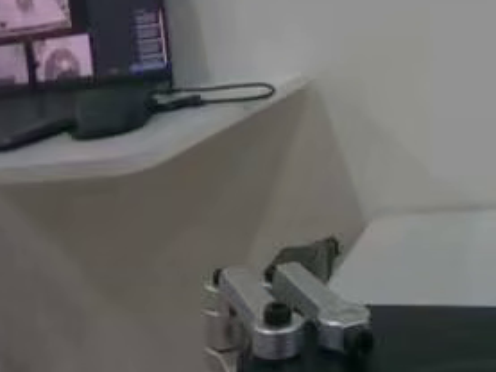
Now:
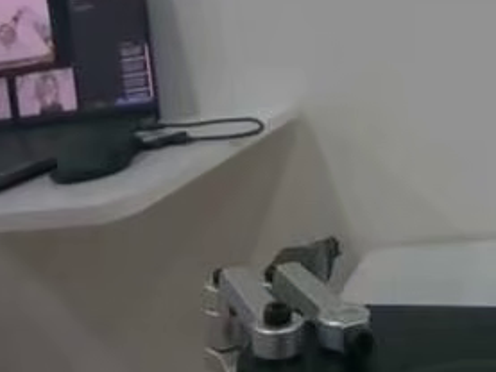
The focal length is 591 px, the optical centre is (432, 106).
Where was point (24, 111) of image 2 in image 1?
[41, 76]
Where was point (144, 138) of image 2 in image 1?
[158, 100]
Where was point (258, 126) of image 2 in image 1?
[270, 90]
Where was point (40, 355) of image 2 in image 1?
[56, 315]
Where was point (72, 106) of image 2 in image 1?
[88, 72]
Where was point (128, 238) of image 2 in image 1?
[141, 203]
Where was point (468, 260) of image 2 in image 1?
[472, 227]
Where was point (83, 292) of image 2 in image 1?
[97, 255]
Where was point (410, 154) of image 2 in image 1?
[417, 123]
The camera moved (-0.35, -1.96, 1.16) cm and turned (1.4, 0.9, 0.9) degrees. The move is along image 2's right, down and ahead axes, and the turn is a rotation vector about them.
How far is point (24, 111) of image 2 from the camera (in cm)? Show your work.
Match in image 1: (41, 76)
Lens distortion: too large to triangulate
Depth by eye: about 79.3 cm
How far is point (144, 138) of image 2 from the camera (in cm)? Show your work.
Match in image 1: (158, 100)
Lens distortion: small
Corrected for the turn = (158, 100) rotated by (-1.4, -0.9, -0.9) degrees = (147, 119)
Shift in y = 119 - 138 = -19 px
Pixels from centre = 119 - 106 = 13 px
Depth = (focal length * move down - pixels from centre * move ahead) / shift = (591 * (-1.96) - 13 * 1.16) / (-19) = (-1158.36 - 15.08) / (-19) = -1173.44 / (-19) = 61.8 cm
